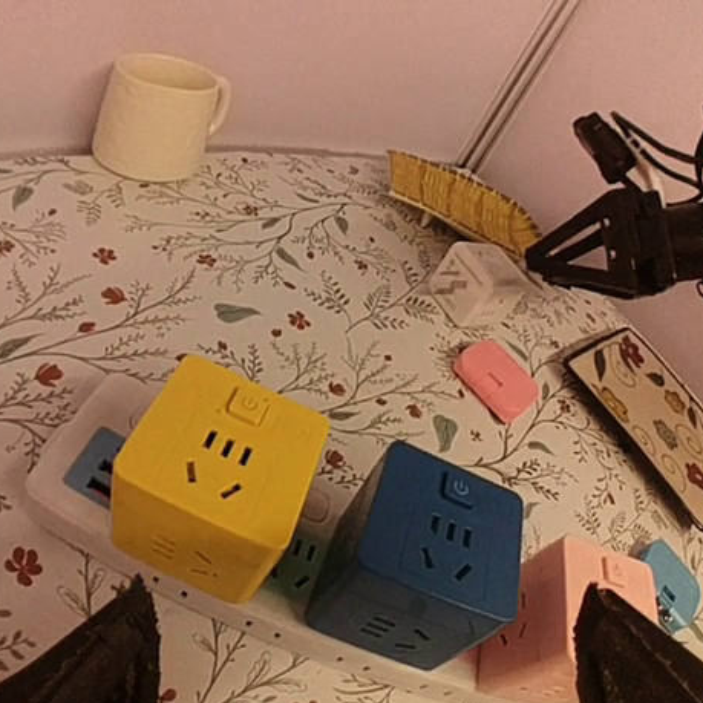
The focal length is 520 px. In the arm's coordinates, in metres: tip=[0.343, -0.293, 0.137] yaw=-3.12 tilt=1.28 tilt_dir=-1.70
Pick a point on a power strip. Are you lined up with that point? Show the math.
Power strip: at (66, 512)
Going straight down, the gripper lands at: (221, 699)
Gap right in the image ≈ -0.078 m
Gap up in the image ≈ 0.054 m
Image right, in the arm's axes = (cos(yaw), sin(yaw)) = (cos(-3.12), sin(-3.12)) = (-1.000, -0.022)
Image up, in the arm's axes = (-sin(yaw), cos(yaw)) = (0.022, -1.000)
Move = gap right · image right + gap up · image up = -0.078 · (-1.000, -0.022) + 0.054 · (0.022, -1.000) = (0.079, -0.052) m
Target = tip + move = (0.343, -0.293) + (0.079, -0.052) = (0.422, -0.345) m
Distance to move = √(0.079² + (-0.052)²) = 0.095 m
Lined up (within 0.02 m)? 0.095 ≥ 0.02, so no
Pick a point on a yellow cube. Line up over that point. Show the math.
Yellow cube: at (215, 467)
Going straight down, the gripper lands at: (221, 699)
Gap right in the image ≈ -0.029 m
Gap up in the image ≈ 0.057 m
Image right, in the arm's axes = (cos(yaw), sin(yaw)) = (cos(-3.12), sin(-3.12)) = (-1.000, -0.022)
Image up, in the arm's axes = (-sin(yaw), cos(yaw)) = (0.022, -1.000)
Move = gap right · image right + gap up · image up = -0.029 · (-1.000, -0.022) + 0.057 · (0.022, -1.000) = (0.030, -0.056) m
Target = tip + move = (0.343, -0.293) + (0.030, -0.056) = (0.373, -0.349) m
Distance to move = √(0.030² + (-0.056)²) = 0.064 m
Already lined up (within 0.02 m)? 0.064 ≥ 0.02, so no
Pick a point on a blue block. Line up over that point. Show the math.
Blue block: at (420, 575)
Going straight down, the gripper lands at: (221, 699)
Gap right in the image ≈ 0.038 m
Gap up in the image ≈ 0.032 m
Image right, in the arm's axes = (cos(yaw), sin(yaw)) = (cos(-3.12), sin(-3.12)) = (-1.000, -0.022)
Image up, in the arm's axes = (-sin(yaw), cos(yaw)) = (0.022, -1.000)
Move = gap right · image right + gap up · image up = 0.038 · (-1.000, -0.022) + 0.032 · (0.022, -1.000) = (-0.037, -0.033) m
Target = tip + move = (0.343, -0.293) + (-0.037, -0.033) = (0.306, -0.326) m
Distance to move = √((-0.037)² + (-0.033)²) = 0.050 m
Already lined up (within 0.02 m)? 0.050 ≥ 0.02, so no
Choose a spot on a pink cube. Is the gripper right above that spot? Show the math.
Pink cube: at (529, 659)
Going straight down, the gripper lands at: (221, 699)
Gap right in the image ≈ 0.105 m
Gap up in the image ≈ 0.014 m
Image right, in the arm's axes = (cos(yaw), sin(yaw)) = (cos(-3.12), sin(-3.12)) = (-1.000, -0.022)
Image up, in the arm's axes = (-sin(yaw), cos(yaw)) = (0.022, -1.000)
Move = gap right · image right + gap up · image up = 0.105 · (-1.000, -0.022) + 0.014 · (0.022, -1.000) = (-0.105, -0.016) m
Target = tip + move = (0.343, -0.293) + (-0.105, -0.016) = (0.238, -0.309) m
Distance to move = √((-0.105)² + (-0.016)²) = 0.106 m
Lined up (within 0.02 m)? 0.106 ≥ 0.02, so no
